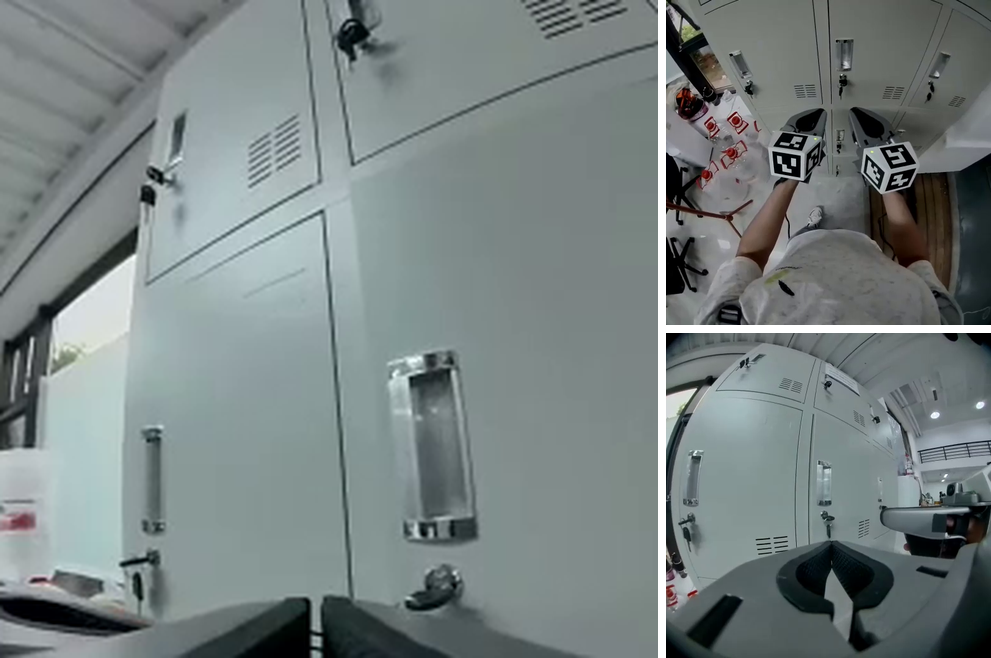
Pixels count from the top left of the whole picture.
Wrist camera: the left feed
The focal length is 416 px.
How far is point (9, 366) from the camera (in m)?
3.248
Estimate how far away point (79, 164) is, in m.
1.779
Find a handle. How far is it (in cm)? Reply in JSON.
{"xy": [432, 446], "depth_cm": 23.8}
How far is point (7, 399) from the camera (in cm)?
316.1
